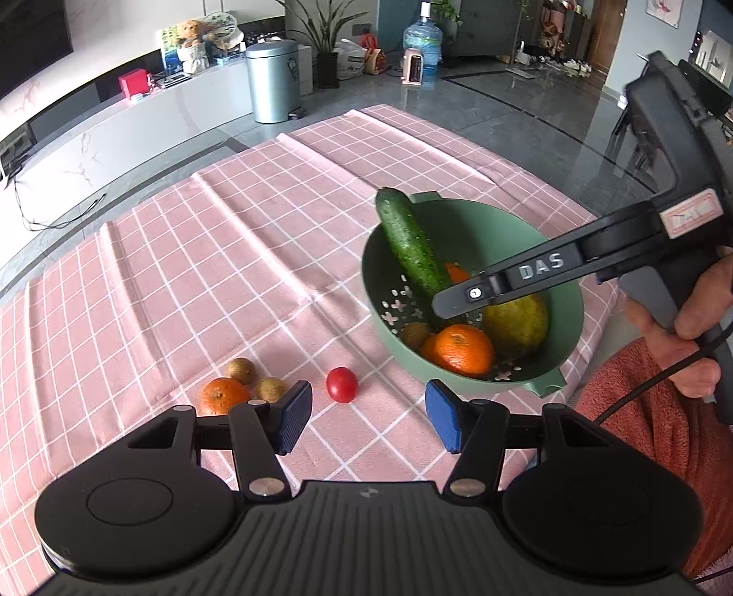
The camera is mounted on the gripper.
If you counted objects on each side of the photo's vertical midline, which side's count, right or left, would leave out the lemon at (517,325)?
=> left
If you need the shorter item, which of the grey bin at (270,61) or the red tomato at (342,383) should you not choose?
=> the grey bin
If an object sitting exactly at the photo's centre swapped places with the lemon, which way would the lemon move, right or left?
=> left
